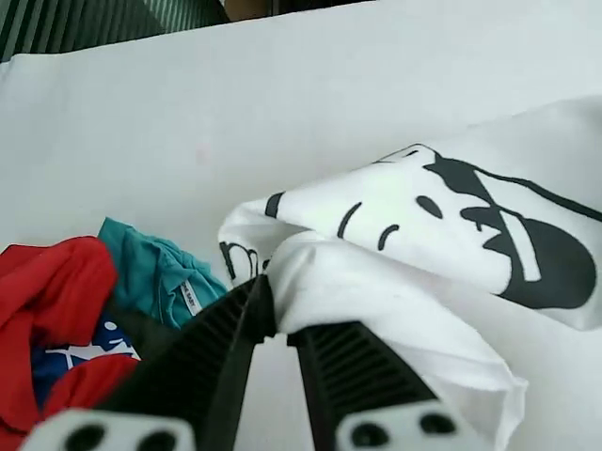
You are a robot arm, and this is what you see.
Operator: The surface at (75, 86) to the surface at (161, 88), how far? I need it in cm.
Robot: Somewhere around 10.5 cm.
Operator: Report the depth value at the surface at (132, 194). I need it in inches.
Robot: It's 16.1 in away.
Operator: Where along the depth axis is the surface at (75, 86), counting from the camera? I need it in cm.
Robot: 46.5 cm.
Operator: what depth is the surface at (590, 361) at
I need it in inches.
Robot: It's roughly 11.9 in from the lens.
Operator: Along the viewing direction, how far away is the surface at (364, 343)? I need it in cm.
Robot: 10.2 cm from the camera.
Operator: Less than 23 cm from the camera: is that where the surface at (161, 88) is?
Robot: No
